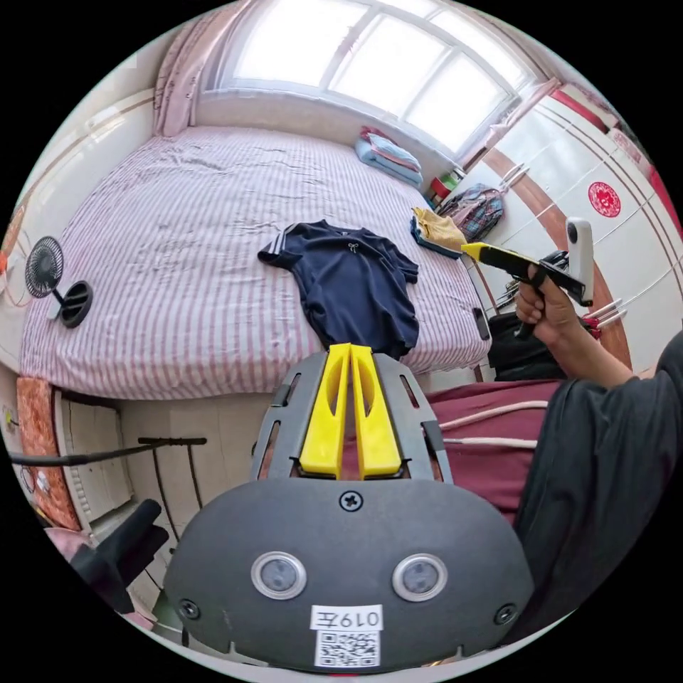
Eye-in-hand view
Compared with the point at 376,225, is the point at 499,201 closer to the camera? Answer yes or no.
no

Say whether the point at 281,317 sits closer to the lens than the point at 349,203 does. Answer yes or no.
yes

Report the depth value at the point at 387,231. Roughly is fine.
Somewhere near 866 millimeters.

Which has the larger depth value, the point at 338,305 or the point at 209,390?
That would be the point at 338,305.

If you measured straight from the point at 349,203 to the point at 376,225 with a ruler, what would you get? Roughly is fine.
Somewhere around 172 millimeters.

